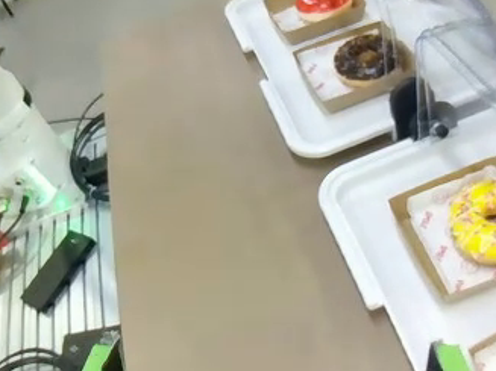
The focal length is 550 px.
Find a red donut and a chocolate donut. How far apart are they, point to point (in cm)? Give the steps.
Red donut: at (323, 0), depth ≈ 84.3 cm
Chocolate donut: at (367, 58), depth ≈ 72.7 cm
Offset in the image plane ≈ 13.3 cm
Depth offset = 84.3 - 72.7 = 11.6 cm
Distance = sqrt(offset in the image plane^2 + depth offset^2) = sqrt(13.3^2 + 11.6^2) = 17.6 cm
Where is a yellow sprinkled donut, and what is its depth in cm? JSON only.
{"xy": [495, 215], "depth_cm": 50.8}
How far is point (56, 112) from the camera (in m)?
2.498
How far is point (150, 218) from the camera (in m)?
0.693
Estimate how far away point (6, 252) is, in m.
0.959
